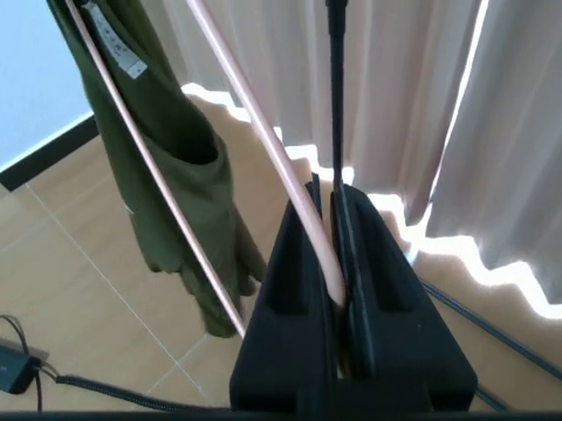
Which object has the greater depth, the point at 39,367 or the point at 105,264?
the point at 105,264
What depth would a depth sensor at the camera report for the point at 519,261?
around 37.0in
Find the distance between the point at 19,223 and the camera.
around 57.1in
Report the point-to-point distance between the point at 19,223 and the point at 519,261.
around 65.6in
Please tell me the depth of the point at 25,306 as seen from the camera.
around 49.2in
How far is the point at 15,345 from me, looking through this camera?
around 46.1in
